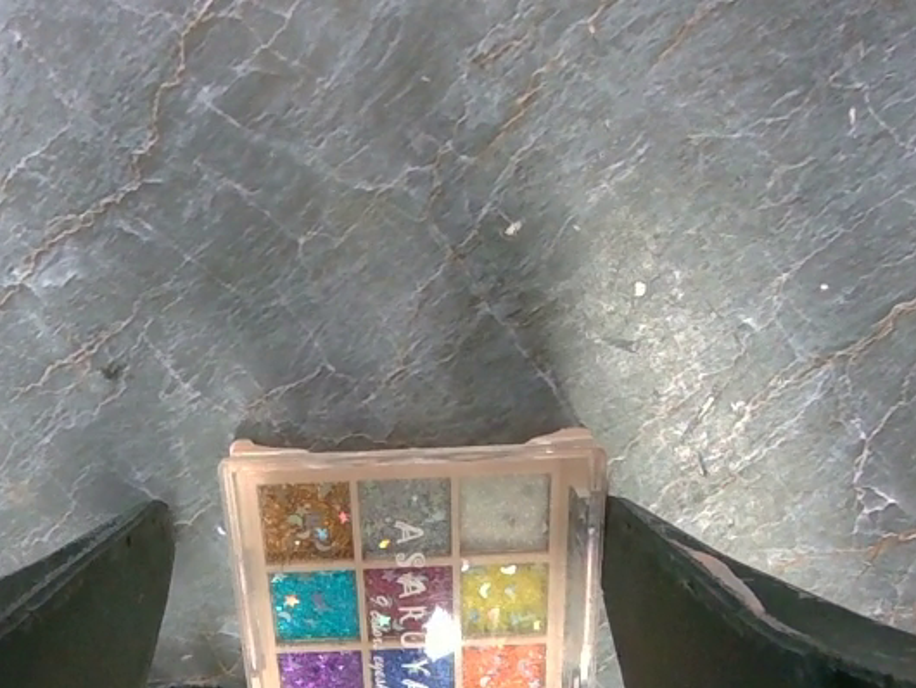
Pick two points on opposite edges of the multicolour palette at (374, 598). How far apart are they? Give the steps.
True span ≈ 6.7 cm
Edge pixels: (240, 603), (594, 592)
Apparent span = √((594 − 240)² + (603 − 592)²) = 354 px
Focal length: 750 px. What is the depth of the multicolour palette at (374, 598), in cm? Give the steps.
Depth = focal length × true span ÷ apparent span = 750 × 6.7 ÷ 354 = 14.2 cm
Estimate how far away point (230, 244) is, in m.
0.133
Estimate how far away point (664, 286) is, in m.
0.135
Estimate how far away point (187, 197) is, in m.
0.131
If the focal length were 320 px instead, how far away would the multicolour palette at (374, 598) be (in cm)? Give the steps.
Depth = focal length × true span ÷ apparent span = 320 × 6.7 ÷ 354 = 6.1 cm
